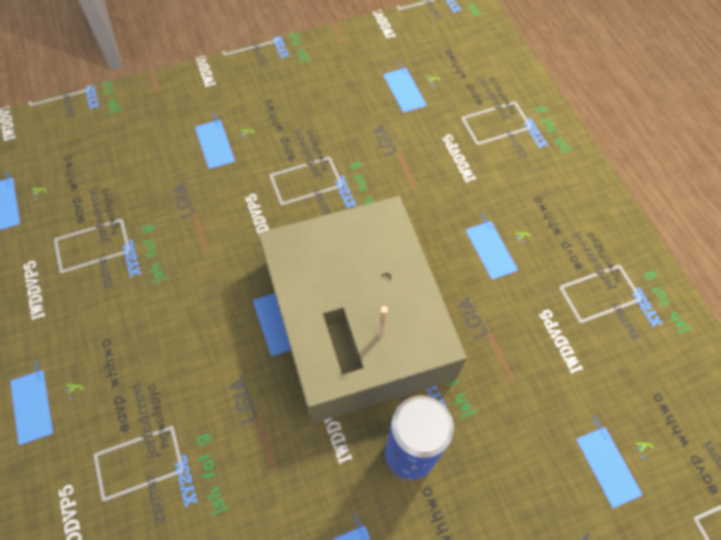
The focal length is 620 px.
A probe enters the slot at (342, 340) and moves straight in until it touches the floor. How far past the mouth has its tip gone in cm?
3.7 cm.
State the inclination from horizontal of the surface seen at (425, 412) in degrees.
0°.
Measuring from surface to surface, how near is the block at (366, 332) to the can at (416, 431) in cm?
3.5 cm.
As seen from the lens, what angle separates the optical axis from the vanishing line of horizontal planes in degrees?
63°.
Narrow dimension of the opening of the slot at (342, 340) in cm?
2.3 cm.
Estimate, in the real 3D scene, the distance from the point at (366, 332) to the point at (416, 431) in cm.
13.6 cm.
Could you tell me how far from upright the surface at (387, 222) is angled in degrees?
90°.
